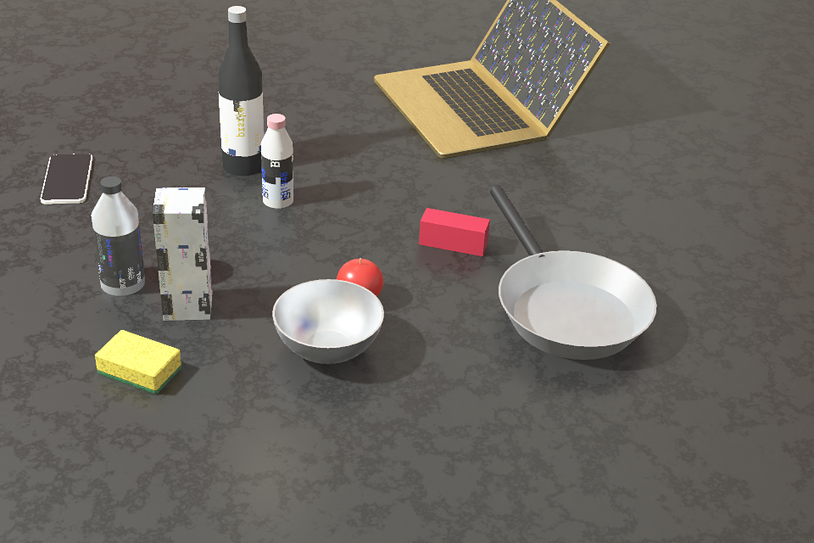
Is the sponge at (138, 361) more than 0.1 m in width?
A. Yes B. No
B
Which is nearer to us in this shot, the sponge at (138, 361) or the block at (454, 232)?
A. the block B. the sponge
B
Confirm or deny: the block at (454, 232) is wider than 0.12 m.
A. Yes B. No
B
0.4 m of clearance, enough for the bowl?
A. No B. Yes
B
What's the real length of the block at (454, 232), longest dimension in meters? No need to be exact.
0.1 m
